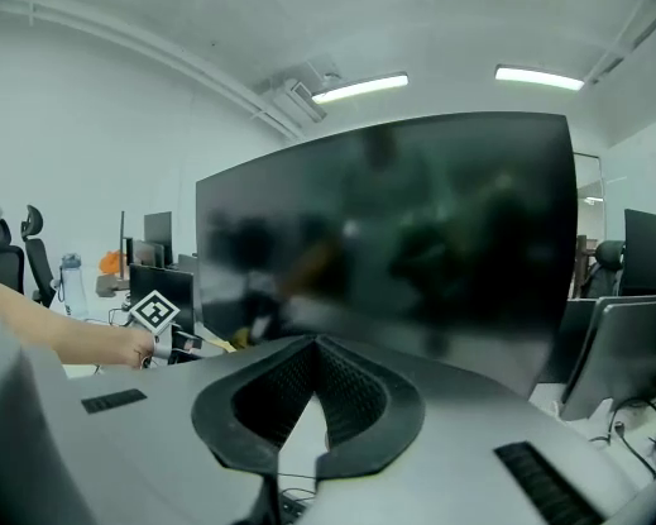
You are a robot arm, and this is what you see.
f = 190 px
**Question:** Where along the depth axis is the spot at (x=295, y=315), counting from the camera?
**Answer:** 278 mm

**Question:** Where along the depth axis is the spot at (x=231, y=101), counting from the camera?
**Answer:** 1989 mm

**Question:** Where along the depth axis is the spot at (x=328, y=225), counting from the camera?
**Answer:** 222 mm

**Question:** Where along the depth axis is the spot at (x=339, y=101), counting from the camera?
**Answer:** 2553 mm

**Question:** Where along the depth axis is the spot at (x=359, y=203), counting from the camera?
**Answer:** 197 mm

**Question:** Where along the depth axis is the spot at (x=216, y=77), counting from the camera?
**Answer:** 1341 mm

